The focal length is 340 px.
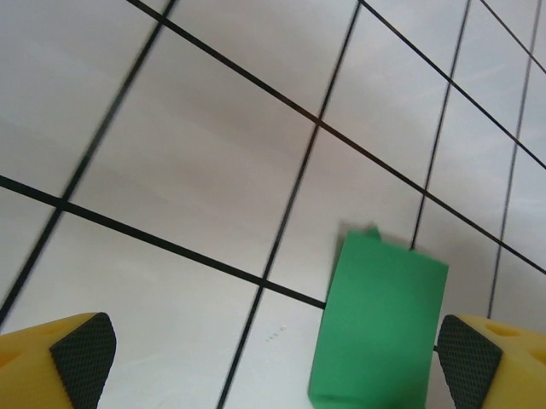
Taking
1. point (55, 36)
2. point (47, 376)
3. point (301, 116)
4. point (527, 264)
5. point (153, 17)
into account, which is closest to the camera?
point (47, 376)

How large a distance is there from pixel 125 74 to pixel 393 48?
0.606 feet

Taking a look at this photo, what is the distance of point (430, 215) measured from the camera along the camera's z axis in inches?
9.56

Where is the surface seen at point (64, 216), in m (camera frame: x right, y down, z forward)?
(-0.085, 0.004, 0.138)

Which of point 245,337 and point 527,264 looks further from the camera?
point 527,264

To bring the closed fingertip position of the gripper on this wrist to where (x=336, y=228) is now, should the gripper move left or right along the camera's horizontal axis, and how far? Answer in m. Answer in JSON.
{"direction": "right", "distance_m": 0.038}

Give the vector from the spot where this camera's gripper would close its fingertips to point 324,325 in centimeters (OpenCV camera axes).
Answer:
(2.9, 3.4, 9.8)

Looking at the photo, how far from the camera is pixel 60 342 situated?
0.074m

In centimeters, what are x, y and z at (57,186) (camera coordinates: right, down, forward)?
(-8.8, -0.8, 13.8)

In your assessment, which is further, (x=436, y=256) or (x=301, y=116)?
(x=436, y=256)

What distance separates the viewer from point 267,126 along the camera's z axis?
0.186 metres

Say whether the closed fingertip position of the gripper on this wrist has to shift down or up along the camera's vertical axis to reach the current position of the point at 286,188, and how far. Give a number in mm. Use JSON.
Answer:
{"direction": "up", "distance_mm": 44}

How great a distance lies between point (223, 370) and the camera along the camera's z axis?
163 millimetres

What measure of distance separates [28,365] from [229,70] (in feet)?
0.510

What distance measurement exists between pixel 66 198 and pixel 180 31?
0.319ft

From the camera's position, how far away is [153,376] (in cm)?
14.8

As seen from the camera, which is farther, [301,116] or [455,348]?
[301,116]

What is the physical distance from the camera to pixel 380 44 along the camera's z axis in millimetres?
234

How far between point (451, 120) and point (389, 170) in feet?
0.278

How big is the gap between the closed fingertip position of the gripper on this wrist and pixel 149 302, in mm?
80

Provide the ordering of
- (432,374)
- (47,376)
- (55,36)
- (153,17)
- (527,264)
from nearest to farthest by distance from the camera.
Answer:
(47,376), (55,36), (153,17), (432,374), (527,264)

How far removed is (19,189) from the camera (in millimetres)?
132

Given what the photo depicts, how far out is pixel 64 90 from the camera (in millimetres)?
142

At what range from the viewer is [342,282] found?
0.200 metres

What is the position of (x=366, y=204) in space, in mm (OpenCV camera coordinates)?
(60, -1, 215)

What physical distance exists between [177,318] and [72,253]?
53mm
